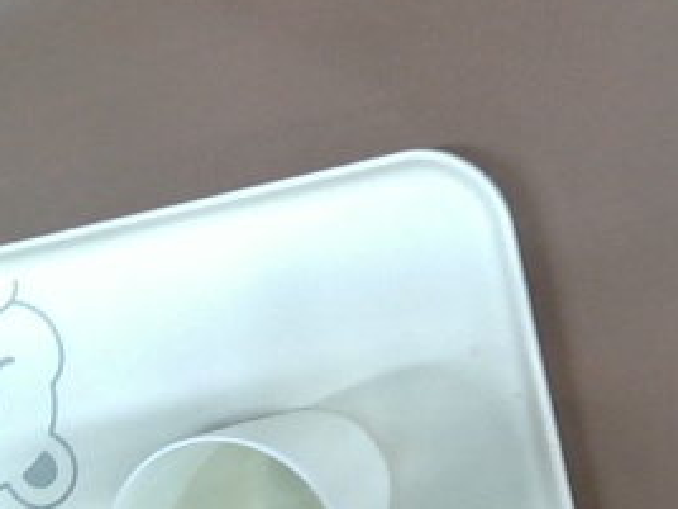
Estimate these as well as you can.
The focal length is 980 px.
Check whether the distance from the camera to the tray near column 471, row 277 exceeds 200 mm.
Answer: Yes.
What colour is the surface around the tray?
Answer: Brown
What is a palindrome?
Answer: A palindrome is a word or phrase that reads the same forwards and backwards.
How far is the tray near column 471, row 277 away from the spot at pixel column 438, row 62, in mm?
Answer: 79 mm.
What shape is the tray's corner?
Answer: The tray's corner is smoothly rounded.
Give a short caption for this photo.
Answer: A pale cup on a white tray with a grey line drawing.
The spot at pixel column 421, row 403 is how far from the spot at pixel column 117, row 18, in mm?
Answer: 186 mm.
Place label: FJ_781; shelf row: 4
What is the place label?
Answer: FJ_781
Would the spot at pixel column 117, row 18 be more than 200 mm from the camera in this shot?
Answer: Yes.
